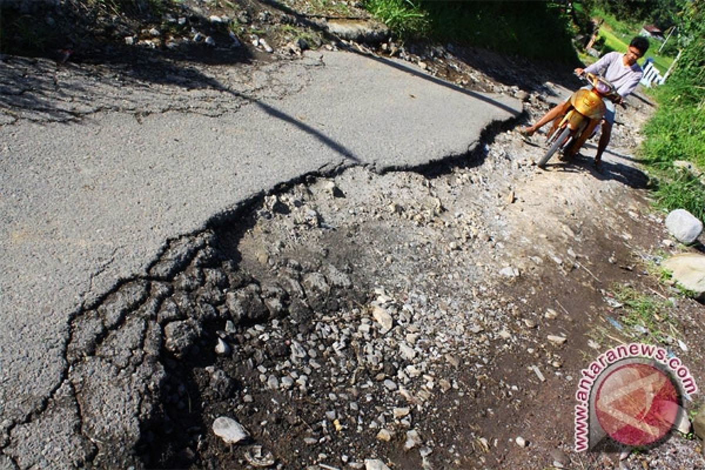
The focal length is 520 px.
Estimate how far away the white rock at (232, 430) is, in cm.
233.6
